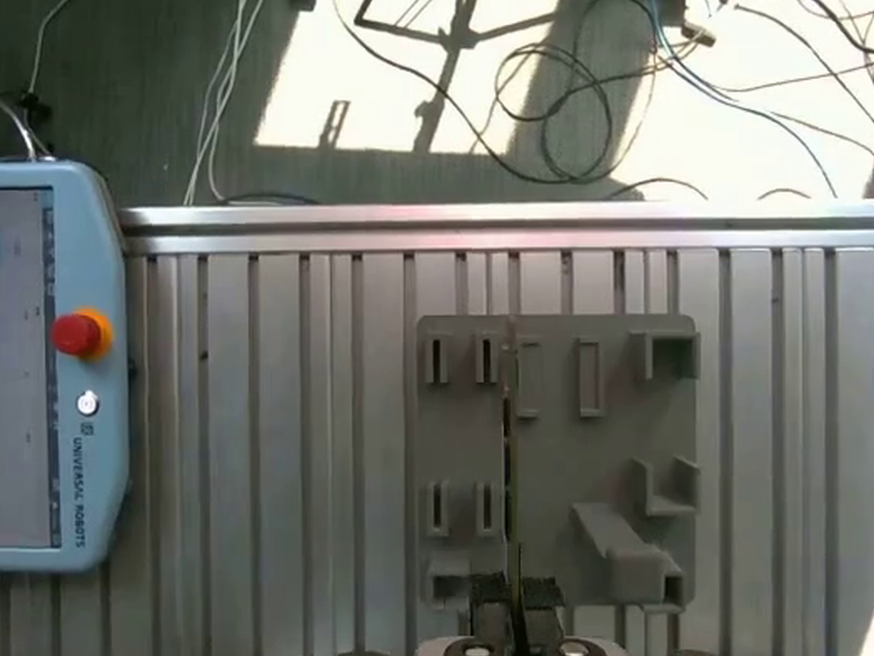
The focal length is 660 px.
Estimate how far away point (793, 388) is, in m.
0.49
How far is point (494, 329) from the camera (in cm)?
48.8
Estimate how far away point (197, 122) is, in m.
1.35
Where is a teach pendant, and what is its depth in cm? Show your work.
Pixel: (5, 394)
Endpoints: (34, 156), (34, 571)
Size in pixels = 571 - 156 = 415 px
Actual size ≈ 29.9 cm
Distance from the camera = focal length * actual size / size in pixels = 660 * 29.9 / 415 = 47.6 cm
